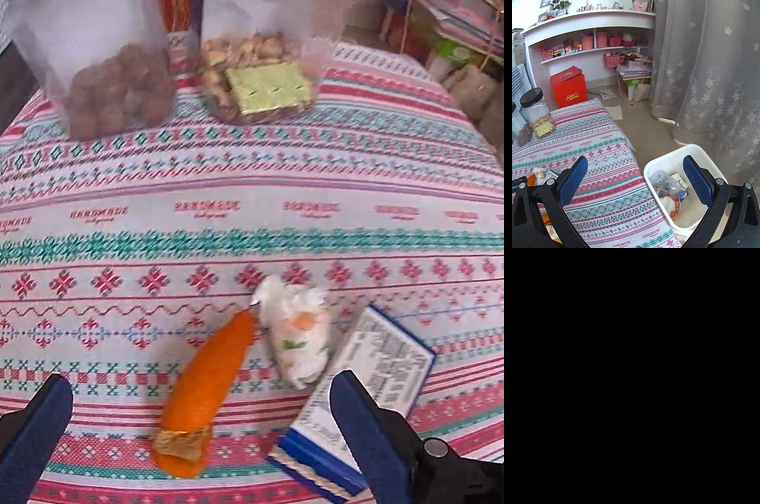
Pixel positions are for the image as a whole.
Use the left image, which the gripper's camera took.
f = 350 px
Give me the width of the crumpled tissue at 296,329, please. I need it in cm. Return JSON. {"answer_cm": 3.4}
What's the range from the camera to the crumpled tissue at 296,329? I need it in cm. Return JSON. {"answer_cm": 16.7}
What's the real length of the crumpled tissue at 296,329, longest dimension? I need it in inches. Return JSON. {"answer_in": 2.2}
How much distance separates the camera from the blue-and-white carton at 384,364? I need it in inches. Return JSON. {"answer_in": 6.5}
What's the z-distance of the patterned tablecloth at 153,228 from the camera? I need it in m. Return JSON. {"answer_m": 0.213}
